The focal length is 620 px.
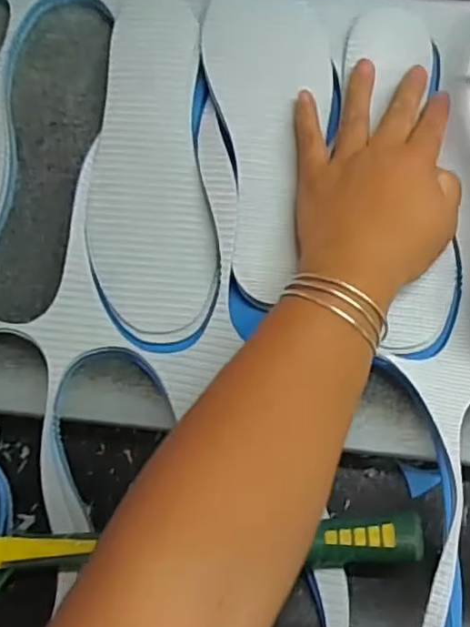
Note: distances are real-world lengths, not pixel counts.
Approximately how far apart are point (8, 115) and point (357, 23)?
25.2 centimetres

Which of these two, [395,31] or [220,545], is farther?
[395,31]

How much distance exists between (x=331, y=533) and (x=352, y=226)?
0.18 meters

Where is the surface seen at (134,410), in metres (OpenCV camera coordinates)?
(-0.064, 0.065, 0.410)

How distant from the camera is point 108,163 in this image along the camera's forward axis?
0.44 metres

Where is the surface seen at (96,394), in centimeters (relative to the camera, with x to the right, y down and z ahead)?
(-8.8, 5.4, 41.3)

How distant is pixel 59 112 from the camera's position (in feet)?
1.56

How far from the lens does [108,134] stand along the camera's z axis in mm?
445

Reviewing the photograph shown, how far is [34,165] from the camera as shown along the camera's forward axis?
0.47m

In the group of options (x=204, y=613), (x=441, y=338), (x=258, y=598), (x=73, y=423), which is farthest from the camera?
(x=73, y=423)

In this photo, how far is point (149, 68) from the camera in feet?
1.47

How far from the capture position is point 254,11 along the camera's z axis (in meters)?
0.45

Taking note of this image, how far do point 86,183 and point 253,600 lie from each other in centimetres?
29.2

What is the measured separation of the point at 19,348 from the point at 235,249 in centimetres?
15.8

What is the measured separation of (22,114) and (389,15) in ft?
0.88

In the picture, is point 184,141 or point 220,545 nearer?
point 220,545

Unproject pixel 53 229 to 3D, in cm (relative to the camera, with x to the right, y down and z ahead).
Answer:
(-12.4, -5.6, 45.7)

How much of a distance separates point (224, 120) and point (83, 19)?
0.15m

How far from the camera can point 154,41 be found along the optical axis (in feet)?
1.48

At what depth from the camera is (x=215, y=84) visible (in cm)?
44.0

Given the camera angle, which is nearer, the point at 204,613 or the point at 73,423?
the point at 204,613

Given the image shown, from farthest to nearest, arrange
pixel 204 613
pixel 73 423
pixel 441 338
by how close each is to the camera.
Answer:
pixel 73 423 → pixel 441 338 → pixel 204 613

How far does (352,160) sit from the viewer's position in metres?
0.39
